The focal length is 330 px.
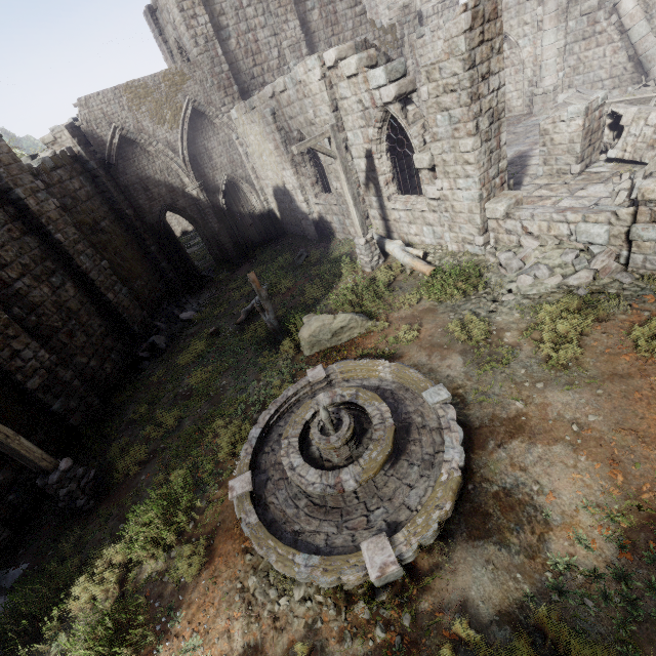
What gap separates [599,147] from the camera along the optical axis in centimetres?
1117

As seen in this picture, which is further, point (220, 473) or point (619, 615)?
point (220, 473)

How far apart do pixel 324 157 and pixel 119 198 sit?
34.0 ft

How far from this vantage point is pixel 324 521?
5020 mm

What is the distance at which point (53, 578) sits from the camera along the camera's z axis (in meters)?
6.65

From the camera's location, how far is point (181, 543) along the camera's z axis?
6.09 meters

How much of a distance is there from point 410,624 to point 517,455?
271 centimetres

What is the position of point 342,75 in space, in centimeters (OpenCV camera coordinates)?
(48, -809, 1050)

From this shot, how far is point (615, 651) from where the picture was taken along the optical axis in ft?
10.8

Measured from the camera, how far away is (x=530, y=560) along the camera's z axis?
13.3 ft

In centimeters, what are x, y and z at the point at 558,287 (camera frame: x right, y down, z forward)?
(520, -92, 741)

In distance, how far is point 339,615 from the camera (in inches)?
170

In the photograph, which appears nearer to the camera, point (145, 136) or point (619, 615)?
point (619, 615)

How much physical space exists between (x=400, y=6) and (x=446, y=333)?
83.9ft

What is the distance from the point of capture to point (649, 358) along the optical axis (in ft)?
17.8

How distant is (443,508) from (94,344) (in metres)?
13.2

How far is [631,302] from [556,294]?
127 cm

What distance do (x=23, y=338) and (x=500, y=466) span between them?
12.6 meters

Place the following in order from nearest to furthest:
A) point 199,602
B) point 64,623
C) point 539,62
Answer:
point 199,602 < point 64,623 < point 539,62

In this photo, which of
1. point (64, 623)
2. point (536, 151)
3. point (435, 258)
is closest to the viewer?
point (64, 623)

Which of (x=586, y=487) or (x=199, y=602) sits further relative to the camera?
(x=199, y=602)

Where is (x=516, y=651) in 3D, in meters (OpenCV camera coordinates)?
(1.95, 3.35, 3.40)

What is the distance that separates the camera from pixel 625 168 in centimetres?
1039
